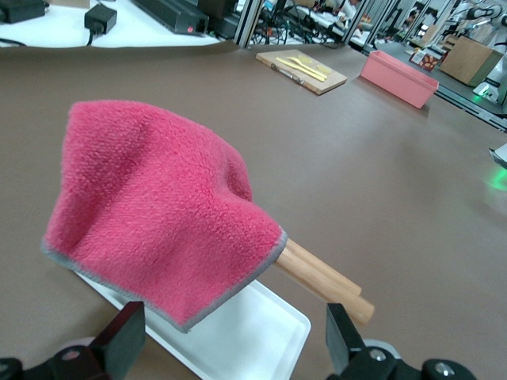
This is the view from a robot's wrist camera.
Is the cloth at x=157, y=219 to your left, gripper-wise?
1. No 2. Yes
2
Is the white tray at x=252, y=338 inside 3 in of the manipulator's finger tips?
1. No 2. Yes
1
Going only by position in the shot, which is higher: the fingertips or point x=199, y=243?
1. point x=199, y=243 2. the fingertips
1
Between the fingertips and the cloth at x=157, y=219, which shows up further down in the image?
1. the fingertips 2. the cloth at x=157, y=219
1
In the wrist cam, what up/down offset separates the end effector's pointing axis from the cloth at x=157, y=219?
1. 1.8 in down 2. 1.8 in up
2
